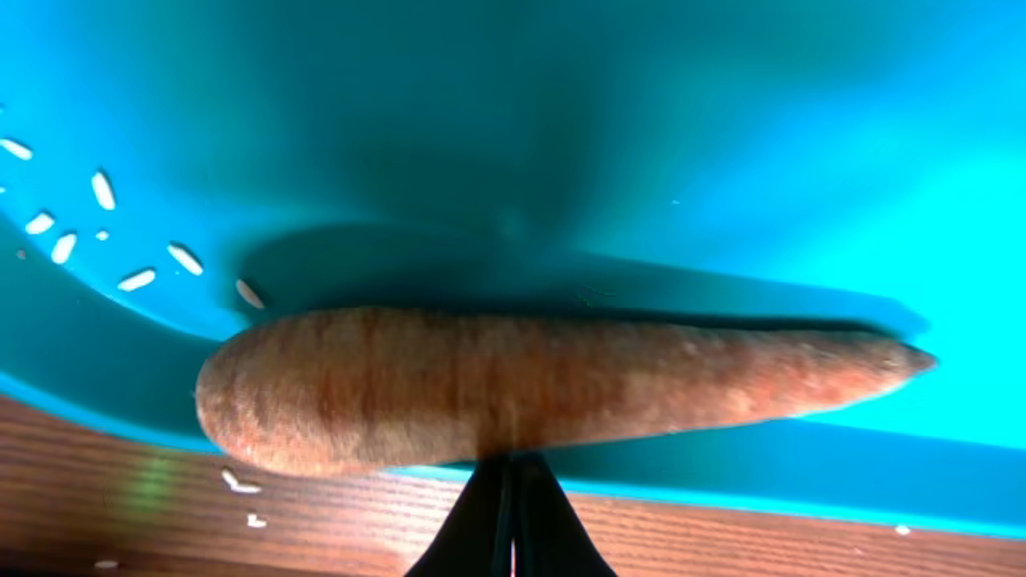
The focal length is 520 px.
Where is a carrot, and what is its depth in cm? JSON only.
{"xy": [355, 390], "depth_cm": 7.6}
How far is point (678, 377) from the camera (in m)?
0.083
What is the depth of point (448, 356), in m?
0.079
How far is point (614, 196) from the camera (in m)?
0.080
